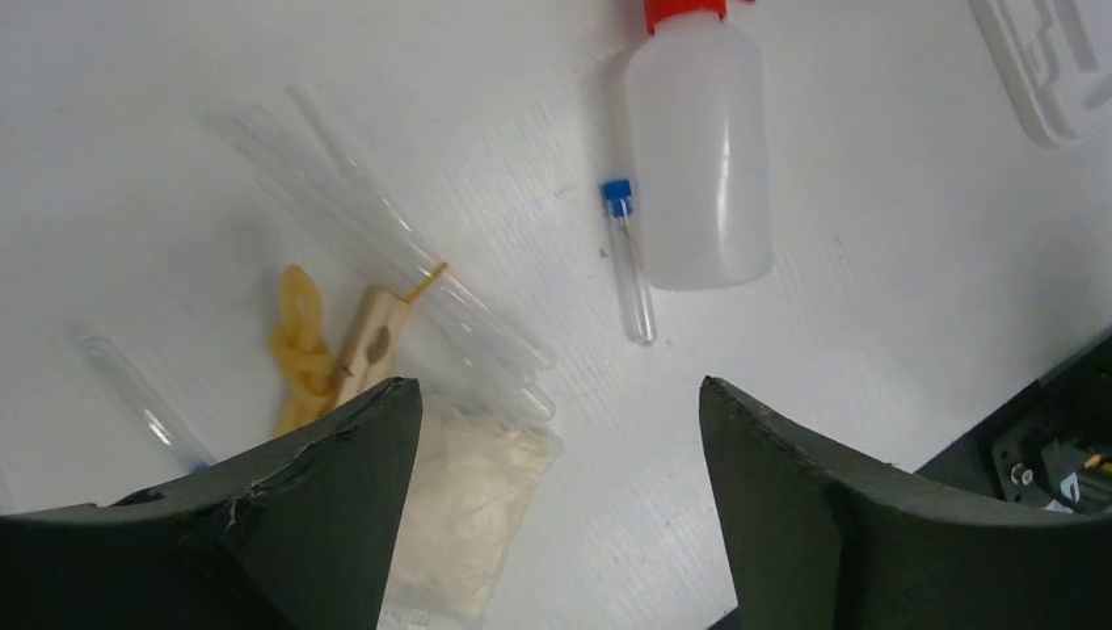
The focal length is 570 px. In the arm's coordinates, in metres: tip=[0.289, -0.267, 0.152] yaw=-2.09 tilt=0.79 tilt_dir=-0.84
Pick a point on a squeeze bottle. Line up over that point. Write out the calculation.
Squeeze bottle: at (696, 71)
Spot straight below the gripper: (481, 325)
Error right in the image ≈ 0.081 m
Error up in the image ≈ 0.108 m
Image right, in the arm's axes = (cos(yaw), sin(yaw)) = (cos(-2.09), sin(-2.09)) = (-0.496, -0.868)
Image up, in the arm's axes = (-sin(yaw), cos(yaw)) = (0.868, -0.496)
Move = error right * image right + error up * image up = 0.081 * (-0.496, -0.868) + 0.108 * (0.868, -0.496) = (0.054, -0.124) m
New position = tip + move = (0.289, -0.267) + (0.054, -0.124) = (0.343, -0.391) m
Length of the move = sqrt(0.054^2 + (-0.124)^2) = 0.135 m
Already lined up (within 0.02 m)? 0.135 >= 0.02, so no
